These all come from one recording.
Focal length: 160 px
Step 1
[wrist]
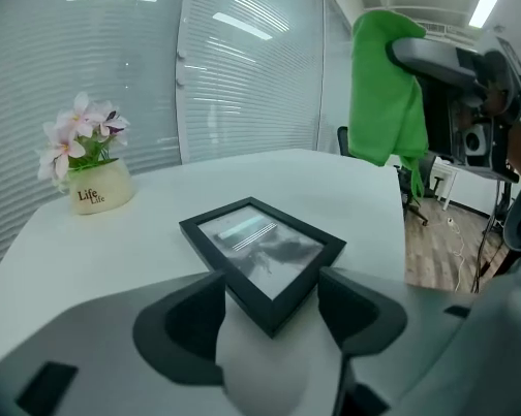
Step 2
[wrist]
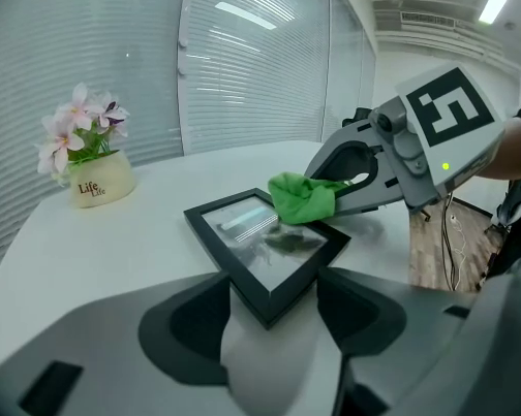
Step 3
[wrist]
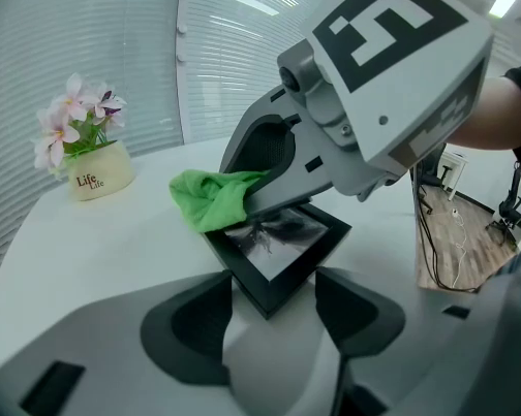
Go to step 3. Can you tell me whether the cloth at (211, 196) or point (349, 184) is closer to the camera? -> point (349, 184)
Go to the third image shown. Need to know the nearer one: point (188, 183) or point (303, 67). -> point (303, 67)
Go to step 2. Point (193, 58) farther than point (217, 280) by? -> 27.2 cm
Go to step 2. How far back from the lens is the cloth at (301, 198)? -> 15.5 cm
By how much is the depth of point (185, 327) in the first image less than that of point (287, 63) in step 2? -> 51.7 cm
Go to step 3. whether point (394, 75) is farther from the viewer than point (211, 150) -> nope
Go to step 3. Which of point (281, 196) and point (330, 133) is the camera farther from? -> point (281, 196)
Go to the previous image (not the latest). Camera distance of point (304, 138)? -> 94.1 cm
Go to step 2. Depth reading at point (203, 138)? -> 51.6 cm
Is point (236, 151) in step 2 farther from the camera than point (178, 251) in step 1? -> yep
